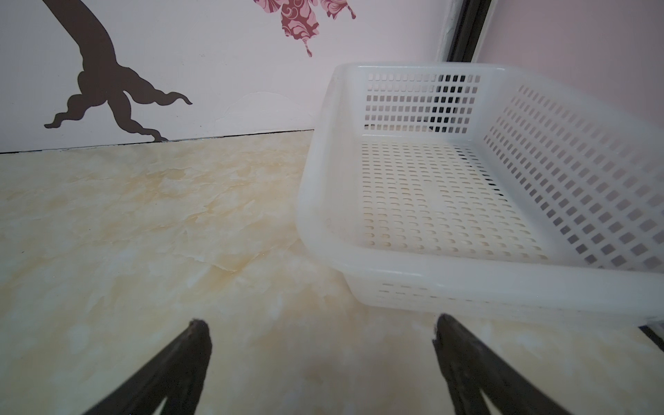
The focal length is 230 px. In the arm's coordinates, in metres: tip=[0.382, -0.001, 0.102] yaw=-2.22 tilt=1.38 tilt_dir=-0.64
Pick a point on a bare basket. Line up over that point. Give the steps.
Bare basket: pixel (504, 284)
Where the gripper would land: (324, 399)
Offset right in the image ≈ 0.075 m
Offset up in the image ≈ 0.009 m
Image right, in the arm's axes = (cos(yaw), sin(yaw)) = (cos(-2.22), sin(-2.22)) = (-0.605, -0.797)
Image up, in the arm's axes = (-sin(yaw), cos(yaw)) = (0.797, -0.605)
Move = offset right · image right + offset up · image up = 0.075 · (-0.605, -0.797) + 0.009 · (0.797, -0.605) = (-0.038, -0.065) m
Goal = tip + move = (0.382, -0.001) + (-0.038, -0.065) = (0.344, -0.066) m
Length of the move = √((-0.038)² + (-0.065)²) = 0.075 m
Lined up before the move (within 0.02 m)? 0.075 ≥ 0.02, so no
